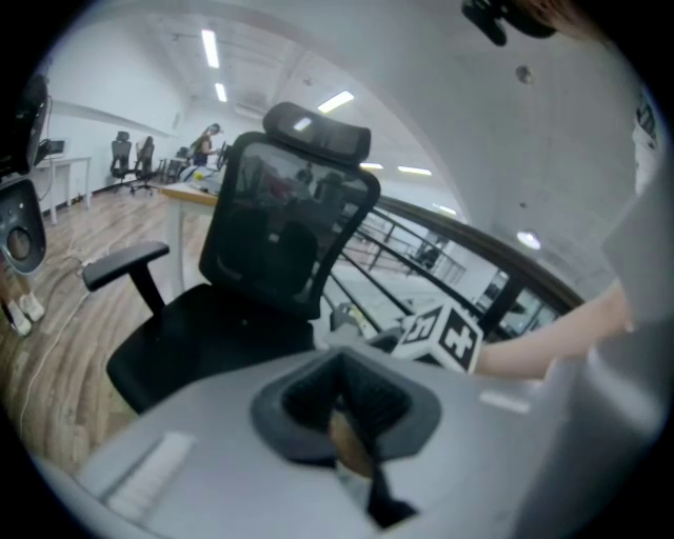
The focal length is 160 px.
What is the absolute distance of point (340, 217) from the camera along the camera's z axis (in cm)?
48.0

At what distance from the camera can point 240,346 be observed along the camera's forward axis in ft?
1.222

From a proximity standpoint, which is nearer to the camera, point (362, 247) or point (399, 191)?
point (362, 247)

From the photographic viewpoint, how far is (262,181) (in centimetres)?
42.9

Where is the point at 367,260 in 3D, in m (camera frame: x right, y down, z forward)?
(0.481, -0.166, 2.605)

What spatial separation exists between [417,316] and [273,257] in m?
0.433

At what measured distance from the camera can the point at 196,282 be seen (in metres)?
0.961

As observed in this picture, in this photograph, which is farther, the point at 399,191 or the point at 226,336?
the point at 399,191

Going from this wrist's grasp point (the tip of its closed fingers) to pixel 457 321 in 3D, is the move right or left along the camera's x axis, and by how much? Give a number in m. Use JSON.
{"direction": "right", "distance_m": 0.115}

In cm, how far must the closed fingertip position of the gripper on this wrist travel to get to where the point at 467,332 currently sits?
13.0

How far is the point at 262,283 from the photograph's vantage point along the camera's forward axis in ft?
1.644

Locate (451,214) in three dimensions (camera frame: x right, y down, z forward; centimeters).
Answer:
(339.3, -169.3, 401.3)

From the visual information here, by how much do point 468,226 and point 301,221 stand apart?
0.562 m

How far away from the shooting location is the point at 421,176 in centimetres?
410.3

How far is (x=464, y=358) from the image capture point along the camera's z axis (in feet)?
0.386

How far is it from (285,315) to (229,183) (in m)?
0.495

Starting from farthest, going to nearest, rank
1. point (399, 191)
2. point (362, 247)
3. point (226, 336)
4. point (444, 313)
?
point (399, 191) > point (362, 247) > point (226, 336) > point (444, 313)

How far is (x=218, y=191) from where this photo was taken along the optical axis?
461mm

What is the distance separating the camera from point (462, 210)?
3.221m

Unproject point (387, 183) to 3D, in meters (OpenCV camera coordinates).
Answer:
(1.762, -3.140, 5.158)

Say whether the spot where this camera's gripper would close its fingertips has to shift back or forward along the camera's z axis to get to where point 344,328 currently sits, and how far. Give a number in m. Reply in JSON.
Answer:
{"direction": "forward", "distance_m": 0.200}

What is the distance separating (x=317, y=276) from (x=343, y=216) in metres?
0.208

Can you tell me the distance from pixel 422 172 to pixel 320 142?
496.4 centimetres

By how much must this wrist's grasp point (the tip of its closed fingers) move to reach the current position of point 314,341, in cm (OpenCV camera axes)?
(-9.0, 19.2, 40.4)

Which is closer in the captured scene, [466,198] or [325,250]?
[325,250]

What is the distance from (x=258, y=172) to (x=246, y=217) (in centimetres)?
15.1

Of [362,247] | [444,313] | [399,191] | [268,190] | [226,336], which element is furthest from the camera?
[399,191]
